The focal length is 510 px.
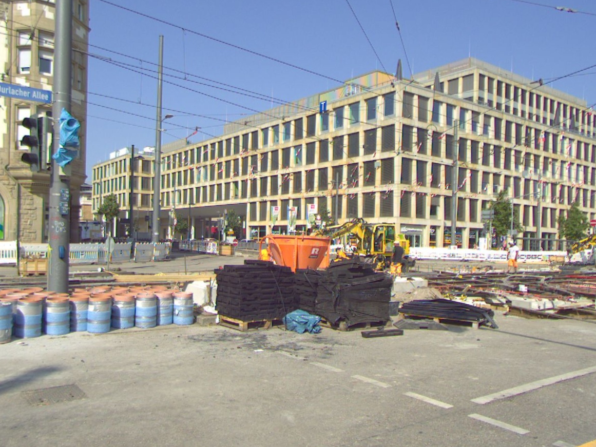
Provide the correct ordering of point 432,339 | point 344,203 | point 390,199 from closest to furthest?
point 432,339 < point 390,199 < point 344,203

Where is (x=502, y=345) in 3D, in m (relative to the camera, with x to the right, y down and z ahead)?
(2.81, 1.62, 7.27)

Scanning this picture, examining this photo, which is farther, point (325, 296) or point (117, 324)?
point (325, 296)

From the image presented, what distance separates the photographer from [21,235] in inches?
964

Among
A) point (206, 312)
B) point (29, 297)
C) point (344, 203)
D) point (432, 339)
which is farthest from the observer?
point (344, 203)

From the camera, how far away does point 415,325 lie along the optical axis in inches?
336

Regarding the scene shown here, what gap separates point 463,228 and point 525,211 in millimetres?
16098

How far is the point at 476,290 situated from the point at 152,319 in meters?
11.9

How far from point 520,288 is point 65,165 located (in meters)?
14.9

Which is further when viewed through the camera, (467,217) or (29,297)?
(467,217)

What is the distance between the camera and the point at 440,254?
150 ft

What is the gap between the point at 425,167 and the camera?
209ft

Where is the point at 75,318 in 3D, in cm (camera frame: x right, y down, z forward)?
(-335, 137, 726)

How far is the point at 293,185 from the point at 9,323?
6801 centimetres

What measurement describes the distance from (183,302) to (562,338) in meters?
5.89

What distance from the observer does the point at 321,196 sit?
60.9 meters

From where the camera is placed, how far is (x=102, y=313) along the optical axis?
7181mm

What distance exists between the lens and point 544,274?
23141 mm

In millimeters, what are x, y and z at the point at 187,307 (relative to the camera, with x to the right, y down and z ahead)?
(-1878, 1368, 8369)

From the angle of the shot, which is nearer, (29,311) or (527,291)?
(29,311)

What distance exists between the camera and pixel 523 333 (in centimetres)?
815

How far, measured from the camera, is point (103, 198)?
209 feet

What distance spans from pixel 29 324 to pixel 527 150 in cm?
8290
